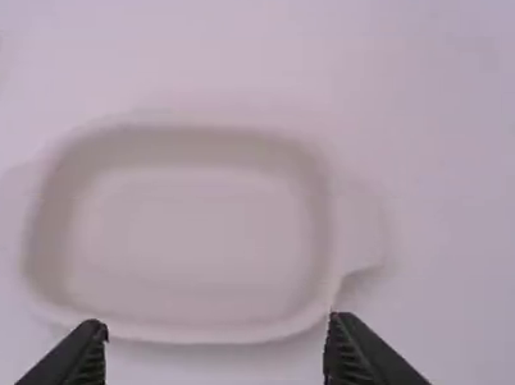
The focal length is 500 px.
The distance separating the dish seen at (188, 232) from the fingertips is 237 mm.
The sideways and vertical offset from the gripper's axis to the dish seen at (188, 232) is 19 mm left and 114 mm down.
